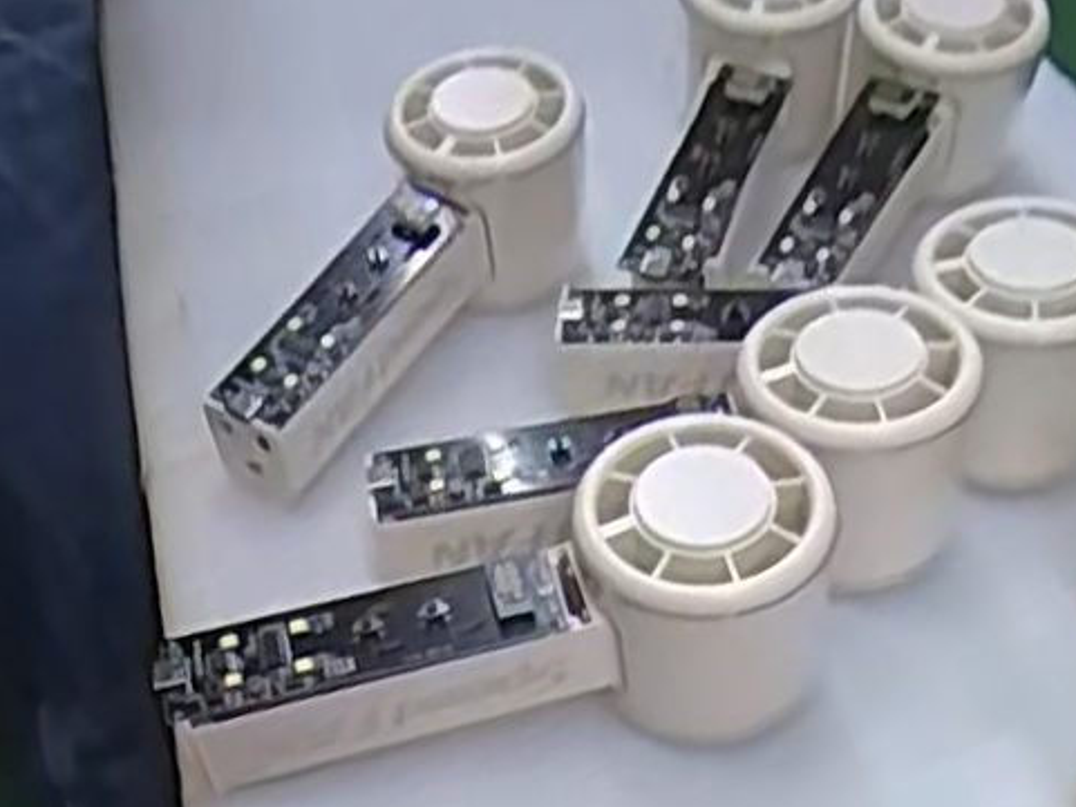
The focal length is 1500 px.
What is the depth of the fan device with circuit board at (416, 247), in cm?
43.7
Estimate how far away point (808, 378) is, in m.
0.350
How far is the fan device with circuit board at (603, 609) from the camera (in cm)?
34.9
